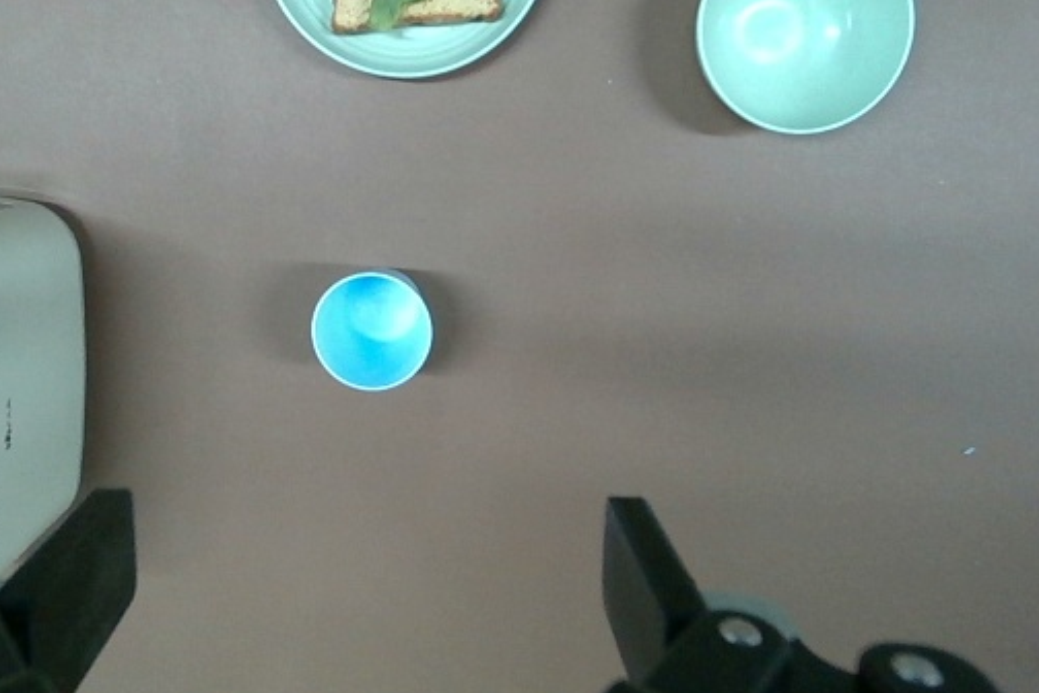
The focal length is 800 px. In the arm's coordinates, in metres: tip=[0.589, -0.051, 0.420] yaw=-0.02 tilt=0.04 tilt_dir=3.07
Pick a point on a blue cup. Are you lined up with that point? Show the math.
Blue cup: at (370, 331)
Going straight down, the gripper lands at: (433, 272)
Offset right in the picture ≈ -0.047 m
Offset up in the picture ≈ -0.043 m
Picture right, in the arm's axes = (cos(yaw), sin(yaw)) = (cos(-0.02), sin(-0.02)) = (1.000, -0.020)
Picture up, in the arm's axes = (-sin(yaw), cos(yaw)) = (0.020, 1.000)
Move = offset right × picture right + offset up × picture up = -0.047 × (1.000, -0.020) + (-0.043) × (0.020, 1.000) = (-0.048, -0.042) m
Goal = tip + move = (0.589, -0.051) + (-0.048, -0.042) = (0.541, -0.093) m
Length of the move = √((-0.048)² + (-0.042)²) = 0.064 m
Lined up (within 0.02 m)? 0.064 ≥ 0.02, so no
